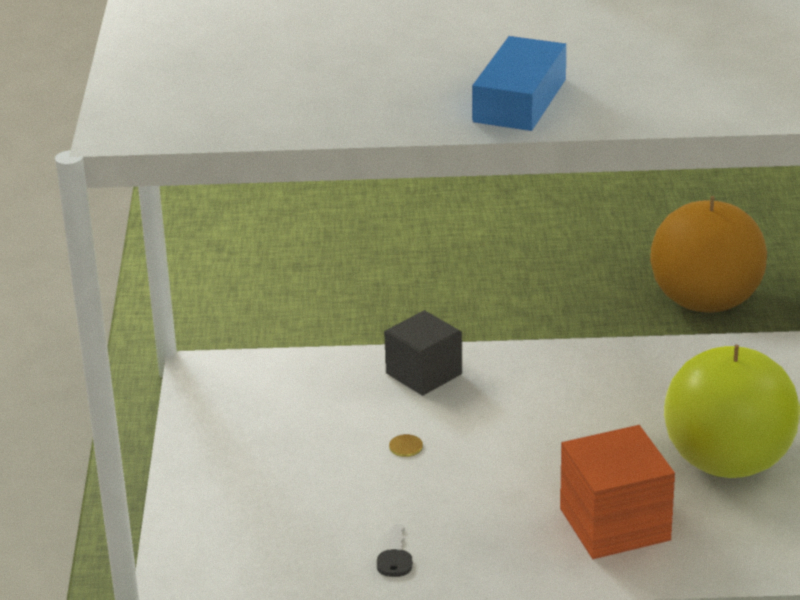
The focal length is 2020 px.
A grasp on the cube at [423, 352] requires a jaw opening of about 5.5 cm.
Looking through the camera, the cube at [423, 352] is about 121.0 cm away.
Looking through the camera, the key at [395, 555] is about 109.8 cm away.
